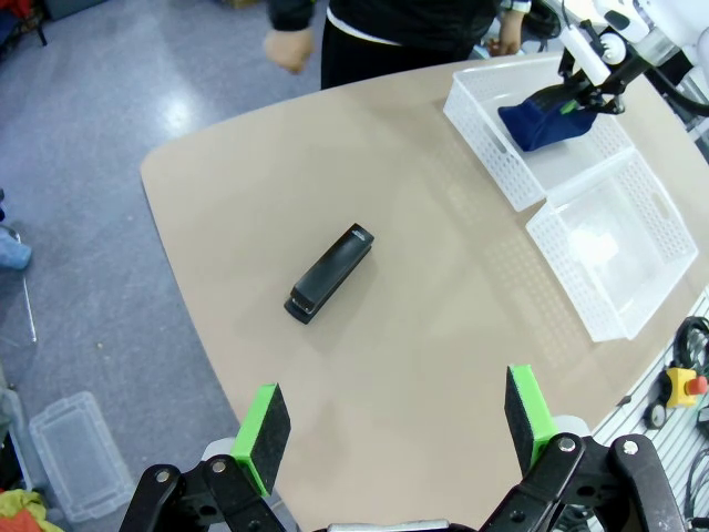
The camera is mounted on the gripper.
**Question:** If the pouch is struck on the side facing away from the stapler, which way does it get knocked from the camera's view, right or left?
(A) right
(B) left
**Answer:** B

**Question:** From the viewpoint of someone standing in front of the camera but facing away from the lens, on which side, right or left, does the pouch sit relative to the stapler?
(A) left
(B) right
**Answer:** B

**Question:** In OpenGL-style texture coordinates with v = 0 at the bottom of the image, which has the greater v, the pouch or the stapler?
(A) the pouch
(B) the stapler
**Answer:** A

